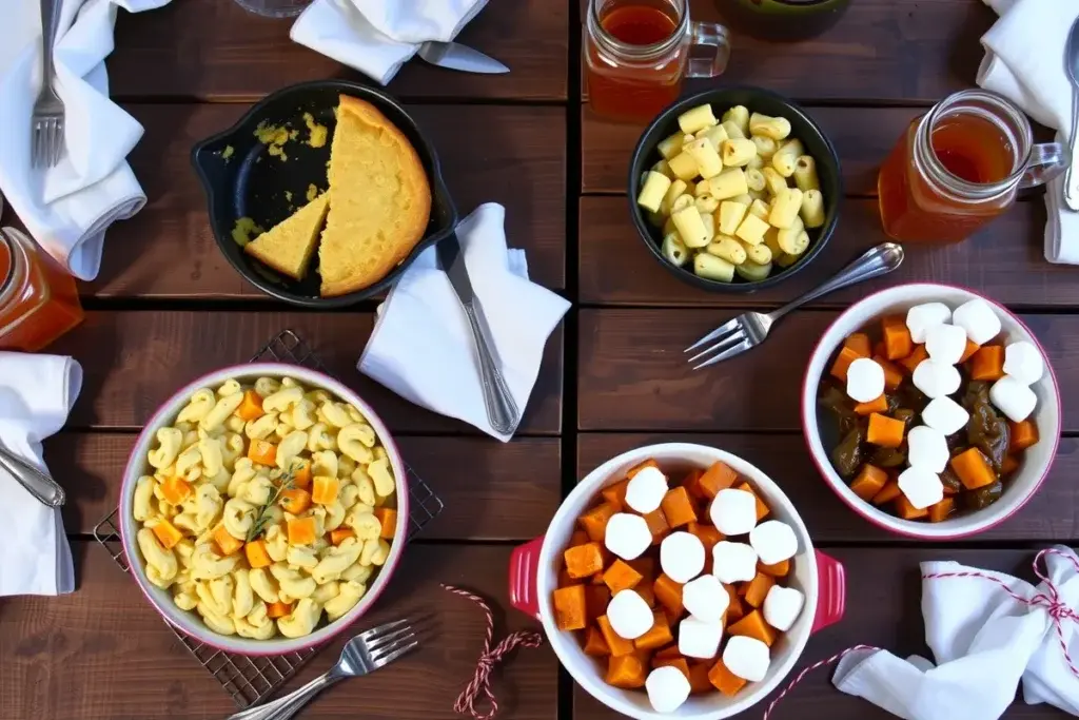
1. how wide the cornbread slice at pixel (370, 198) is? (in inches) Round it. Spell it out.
three inches
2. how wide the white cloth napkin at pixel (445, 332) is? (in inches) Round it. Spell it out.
six inches
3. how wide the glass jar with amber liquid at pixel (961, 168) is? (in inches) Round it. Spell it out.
four inches
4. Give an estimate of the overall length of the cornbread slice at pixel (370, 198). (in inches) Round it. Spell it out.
five inches
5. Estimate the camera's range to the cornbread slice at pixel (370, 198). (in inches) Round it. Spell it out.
forty-one inches
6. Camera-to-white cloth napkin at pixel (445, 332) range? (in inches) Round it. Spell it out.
forty-one inches
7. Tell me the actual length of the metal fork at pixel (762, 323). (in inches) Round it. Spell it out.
seven inches
